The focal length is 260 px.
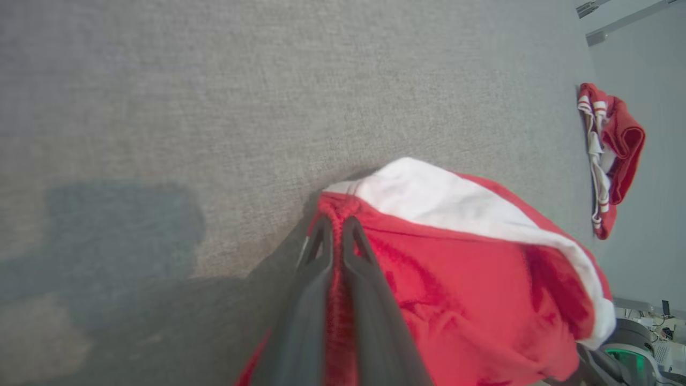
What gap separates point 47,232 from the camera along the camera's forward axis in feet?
0.24

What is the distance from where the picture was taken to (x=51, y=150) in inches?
2.86
